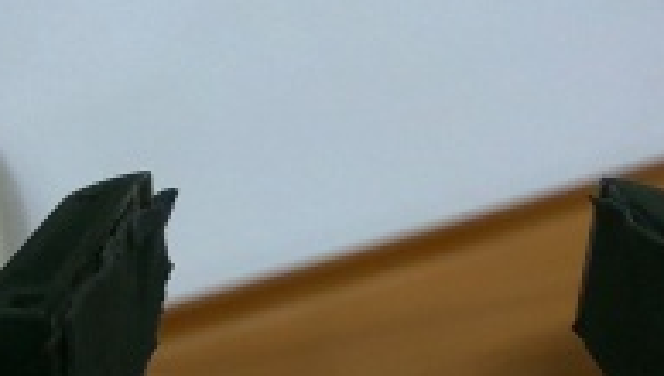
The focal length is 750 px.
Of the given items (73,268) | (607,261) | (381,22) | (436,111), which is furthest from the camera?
(381,22)

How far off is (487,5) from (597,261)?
0.288 m

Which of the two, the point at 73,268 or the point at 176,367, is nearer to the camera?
the point at 73,268

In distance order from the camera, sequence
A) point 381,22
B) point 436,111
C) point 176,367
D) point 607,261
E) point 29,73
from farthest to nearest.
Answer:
point 381,22 > point 436,111 > point 29,73 > point 176,367 > point 607,261

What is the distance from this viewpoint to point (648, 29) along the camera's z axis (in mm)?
378

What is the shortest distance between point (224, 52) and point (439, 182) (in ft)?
0.346

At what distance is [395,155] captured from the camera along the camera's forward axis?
291 mm

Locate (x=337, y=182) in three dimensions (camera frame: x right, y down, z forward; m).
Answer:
(0.002, -0.002, 0.277)

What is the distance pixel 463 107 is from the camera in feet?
1.034

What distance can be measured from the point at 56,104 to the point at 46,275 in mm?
222

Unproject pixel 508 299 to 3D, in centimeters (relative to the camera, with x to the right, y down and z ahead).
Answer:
(5.9, 3.8, 25.4)

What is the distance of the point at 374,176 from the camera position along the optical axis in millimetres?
282

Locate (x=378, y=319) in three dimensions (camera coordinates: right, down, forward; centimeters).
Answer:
(1.5, 4.2, 23.9)

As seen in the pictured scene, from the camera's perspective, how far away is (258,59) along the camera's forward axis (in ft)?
1.028

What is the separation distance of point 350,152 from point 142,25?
4.22 inches

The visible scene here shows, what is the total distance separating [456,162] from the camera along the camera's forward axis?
0.965ft

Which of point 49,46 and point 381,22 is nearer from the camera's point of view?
point 49,46

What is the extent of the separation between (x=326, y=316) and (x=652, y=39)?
238mm

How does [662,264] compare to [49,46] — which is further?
[49,46]

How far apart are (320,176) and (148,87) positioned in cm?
7.8

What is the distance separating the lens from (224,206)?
0.261 m

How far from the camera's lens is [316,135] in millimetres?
291

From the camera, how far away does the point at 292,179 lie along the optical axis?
10.80 inches
